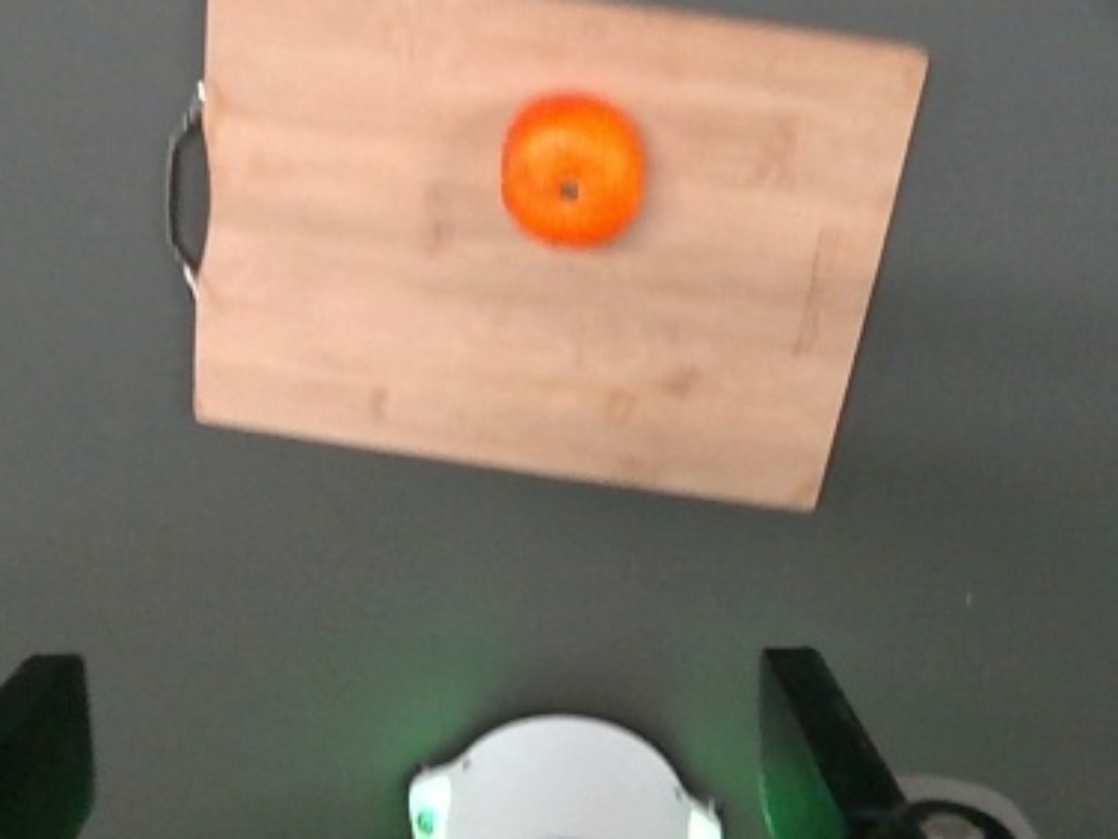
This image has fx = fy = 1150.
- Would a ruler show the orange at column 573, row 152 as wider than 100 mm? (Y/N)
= N.
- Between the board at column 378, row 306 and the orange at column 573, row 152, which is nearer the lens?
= orange
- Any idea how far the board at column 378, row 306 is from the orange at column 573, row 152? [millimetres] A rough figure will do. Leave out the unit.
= 145
